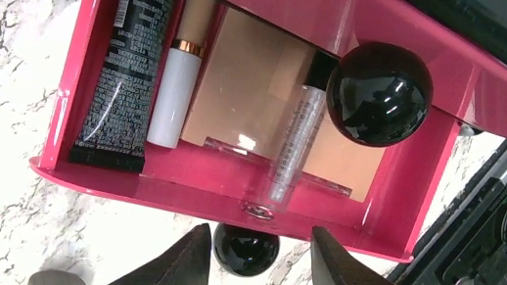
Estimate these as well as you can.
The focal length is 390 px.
Operator: The open pink drawer at (207,195): how far in front of the fingers, along the direction the hand points? Round it.
Robot: 3 centimetres
Operator: Is the gripper's aim off the flat copper-pink compact at (247,82) by no more than 5 centimetres? Write 1 for yes and 0 for no.
Robot: 1
Operator: Please estimate how far the flat copper-pink compact at (247,82) lies ahead of the gripper tips along its pointing axis. Round it.
Robot: 6 centimetres
Operator: For the glossy black round jar at (380,94), what's the left/right correction for the gripper? Round it.
Robot: 3 centimetres to the right
Operator: You're trying to reach the black tube at (123,73). Move left or right?
Robot: left
